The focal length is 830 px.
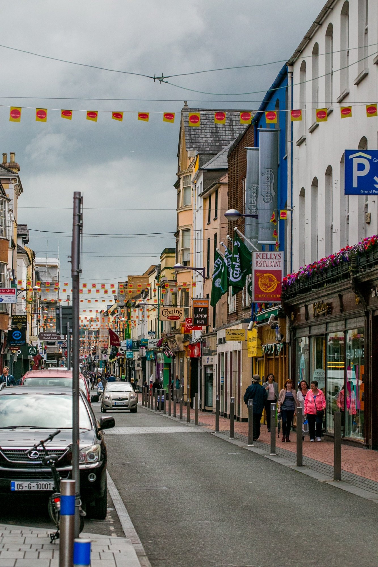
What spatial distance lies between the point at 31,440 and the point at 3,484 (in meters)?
0.64

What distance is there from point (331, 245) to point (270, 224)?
235 inches

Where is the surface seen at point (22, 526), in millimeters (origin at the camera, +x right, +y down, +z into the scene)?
(-1759, 2574, 8789)

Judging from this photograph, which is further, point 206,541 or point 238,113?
point 238,113

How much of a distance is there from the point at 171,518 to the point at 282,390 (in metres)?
13.3

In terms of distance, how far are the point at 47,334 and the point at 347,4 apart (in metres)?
29.8

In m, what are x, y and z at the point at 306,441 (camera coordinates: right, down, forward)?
(3.11, 4.20, 22.08)

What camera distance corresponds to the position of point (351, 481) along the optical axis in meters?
13.3

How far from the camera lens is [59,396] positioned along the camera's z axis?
438 inches

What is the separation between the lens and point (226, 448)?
63.5ft

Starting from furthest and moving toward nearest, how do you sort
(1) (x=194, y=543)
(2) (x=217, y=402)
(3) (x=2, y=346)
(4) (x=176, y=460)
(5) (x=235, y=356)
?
(3) (x=2, y=346) > (5) (x=235, y=356) > (2) (x=217, y=402) > (4) (x=176, y=460) > (1) (x=194, y=543)

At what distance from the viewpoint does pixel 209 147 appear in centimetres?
5631

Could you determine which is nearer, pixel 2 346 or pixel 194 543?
pixel 194 543

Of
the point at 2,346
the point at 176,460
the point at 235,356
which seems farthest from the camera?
the point at 2,346

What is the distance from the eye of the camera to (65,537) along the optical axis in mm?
5320

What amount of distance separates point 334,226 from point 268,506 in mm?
12805

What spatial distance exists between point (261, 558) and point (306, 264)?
18.3 metres

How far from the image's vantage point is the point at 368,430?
1908 centimetres

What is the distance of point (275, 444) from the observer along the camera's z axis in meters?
20.3

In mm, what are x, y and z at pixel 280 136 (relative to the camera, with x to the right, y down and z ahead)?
(3172, -5124, 28938)

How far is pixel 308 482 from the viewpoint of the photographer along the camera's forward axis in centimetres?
1324

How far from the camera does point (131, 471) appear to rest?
1466 centimetres

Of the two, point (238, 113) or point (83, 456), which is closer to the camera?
point (83, 456)
